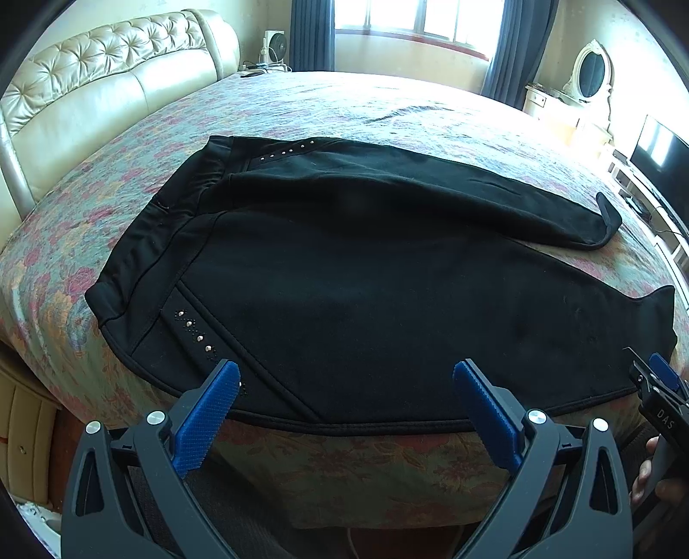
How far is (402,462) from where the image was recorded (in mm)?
142

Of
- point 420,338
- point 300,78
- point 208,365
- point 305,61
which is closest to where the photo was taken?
point 208,365

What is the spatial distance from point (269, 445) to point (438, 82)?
11.282 ft

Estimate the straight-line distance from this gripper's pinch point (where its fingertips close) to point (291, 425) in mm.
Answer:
68

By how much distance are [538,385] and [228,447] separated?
0.820 feet

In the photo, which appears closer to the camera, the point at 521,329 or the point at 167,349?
the point at 167,349

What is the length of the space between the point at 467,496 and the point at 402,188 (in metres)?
0.300

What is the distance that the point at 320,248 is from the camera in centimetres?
25.1

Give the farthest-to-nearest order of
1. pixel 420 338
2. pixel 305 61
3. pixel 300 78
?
pixel 305 61
pixel 300 78
pixel 420 338

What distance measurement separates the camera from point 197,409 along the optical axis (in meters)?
0.073

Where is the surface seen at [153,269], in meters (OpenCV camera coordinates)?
(-0.198, -0.018, 0.222)

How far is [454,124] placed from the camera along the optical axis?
57.9 centimetres

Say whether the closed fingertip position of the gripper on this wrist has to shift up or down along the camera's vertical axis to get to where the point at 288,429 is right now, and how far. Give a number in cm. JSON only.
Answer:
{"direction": "down", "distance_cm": 5.8}

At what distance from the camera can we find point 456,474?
0.134m

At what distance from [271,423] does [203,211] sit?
26.3 cm

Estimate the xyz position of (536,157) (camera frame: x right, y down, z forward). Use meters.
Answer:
(0.535, -0.359, 0.522)

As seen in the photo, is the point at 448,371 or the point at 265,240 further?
the point at 265,240

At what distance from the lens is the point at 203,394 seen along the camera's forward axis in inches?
3.19

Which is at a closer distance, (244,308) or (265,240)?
(244,308)

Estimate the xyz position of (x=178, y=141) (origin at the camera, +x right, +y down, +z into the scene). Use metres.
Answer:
(-0.386, -0.339, 0.459)

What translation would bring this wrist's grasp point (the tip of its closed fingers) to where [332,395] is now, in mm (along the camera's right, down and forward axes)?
(-8, 38, 35)

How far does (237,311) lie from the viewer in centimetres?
20.1

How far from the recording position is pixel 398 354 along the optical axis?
18.7 cm

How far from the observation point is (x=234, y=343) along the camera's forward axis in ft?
0.598

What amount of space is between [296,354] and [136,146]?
2.444 ft

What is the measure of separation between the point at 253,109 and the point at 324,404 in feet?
2.464

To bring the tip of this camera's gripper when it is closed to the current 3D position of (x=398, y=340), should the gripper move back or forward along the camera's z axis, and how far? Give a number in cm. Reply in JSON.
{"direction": "forward", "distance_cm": 6.4}
